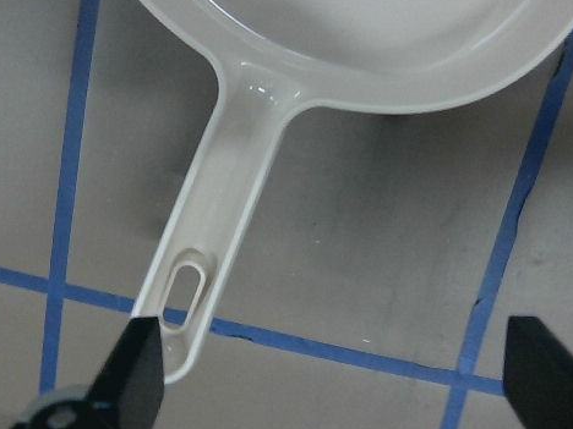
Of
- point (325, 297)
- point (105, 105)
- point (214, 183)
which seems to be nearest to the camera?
point (214, 183)

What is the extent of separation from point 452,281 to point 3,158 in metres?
0.255

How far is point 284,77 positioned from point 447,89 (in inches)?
3.25

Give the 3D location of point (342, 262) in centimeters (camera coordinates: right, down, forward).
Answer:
(3.1, 2.6, 31.6)

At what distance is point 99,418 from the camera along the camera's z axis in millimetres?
100

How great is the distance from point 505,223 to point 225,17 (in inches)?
7.04

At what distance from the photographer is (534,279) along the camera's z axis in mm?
310

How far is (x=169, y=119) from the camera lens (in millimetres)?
299

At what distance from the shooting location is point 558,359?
119 mm

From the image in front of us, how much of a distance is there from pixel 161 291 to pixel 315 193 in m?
0.105

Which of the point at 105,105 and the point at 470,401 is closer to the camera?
the point at 105,105

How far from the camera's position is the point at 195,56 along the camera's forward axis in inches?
11.37

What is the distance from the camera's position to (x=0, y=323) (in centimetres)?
34.4

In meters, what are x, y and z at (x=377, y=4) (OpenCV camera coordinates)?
(0.044, -0.102, 0.271)

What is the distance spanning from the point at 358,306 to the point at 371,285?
0.048 feet

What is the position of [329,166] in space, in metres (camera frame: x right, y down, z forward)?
(0.023, -0.025, 0.300)

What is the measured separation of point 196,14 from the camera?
27.6cm

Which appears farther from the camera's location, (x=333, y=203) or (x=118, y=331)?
(x=118, y=331)

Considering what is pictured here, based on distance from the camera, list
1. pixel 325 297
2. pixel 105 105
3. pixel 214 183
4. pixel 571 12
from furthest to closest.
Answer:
pixel 325 297 > pixel 105 105 > pixel 571 12 > pixel 214 183

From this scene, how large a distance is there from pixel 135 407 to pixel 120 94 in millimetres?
212

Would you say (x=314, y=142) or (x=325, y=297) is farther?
(x=325, y=297)

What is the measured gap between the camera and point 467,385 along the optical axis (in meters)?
0.332

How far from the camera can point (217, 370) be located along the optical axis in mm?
342
